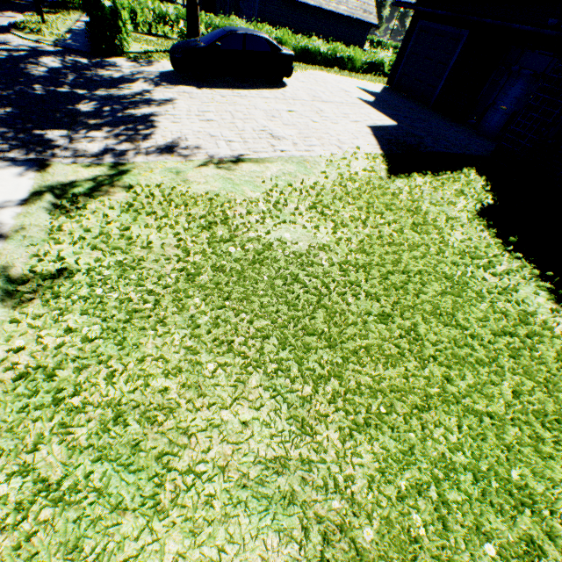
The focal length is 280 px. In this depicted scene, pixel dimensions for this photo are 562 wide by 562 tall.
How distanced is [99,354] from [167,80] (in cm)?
1151

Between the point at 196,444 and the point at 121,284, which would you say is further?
the point at 121,284

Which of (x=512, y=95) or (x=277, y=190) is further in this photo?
(x=512, y=95)

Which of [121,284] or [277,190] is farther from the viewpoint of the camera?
[277,190]

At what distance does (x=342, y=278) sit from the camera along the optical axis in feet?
14.6

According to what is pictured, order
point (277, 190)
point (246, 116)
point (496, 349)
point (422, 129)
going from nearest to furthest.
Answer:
point (496, 349), point (277, 190), point (246, 116), point (422, 129)

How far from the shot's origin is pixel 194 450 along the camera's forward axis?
2.76 meters

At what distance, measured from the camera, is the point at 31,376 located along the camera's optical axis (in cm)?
292

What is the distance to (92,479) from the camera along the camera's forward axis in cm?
246

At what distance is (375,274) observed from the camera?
457 centimetres

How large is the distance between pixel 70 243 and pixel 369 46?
78.0 meters

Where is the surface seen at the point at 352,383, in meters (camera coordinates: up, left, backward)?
(-1.21, -0.85, -3.33)

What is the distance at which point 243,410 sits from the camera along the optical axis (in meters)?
3.05

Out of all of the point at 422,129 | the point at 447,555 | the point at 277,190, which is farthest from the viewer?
the point at 422,129

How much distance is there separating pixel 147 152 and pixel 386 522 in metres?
7.67

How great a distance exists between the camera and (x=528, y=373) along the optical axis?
368 cm

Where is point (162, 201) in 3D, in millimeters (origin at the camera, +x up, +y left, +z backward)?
(1481, 2202, -5238)

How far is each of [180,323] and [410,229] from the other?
4.80 m

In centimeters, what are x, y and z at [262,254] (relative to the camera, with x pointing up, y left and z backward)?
(43, 30, -451)

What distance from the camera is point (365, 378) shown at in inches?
130

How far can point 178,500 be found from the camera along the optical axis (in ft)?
8.13

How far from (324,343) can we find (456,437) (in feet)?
5.59

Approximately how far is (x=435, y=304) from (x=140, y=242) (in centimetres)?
471
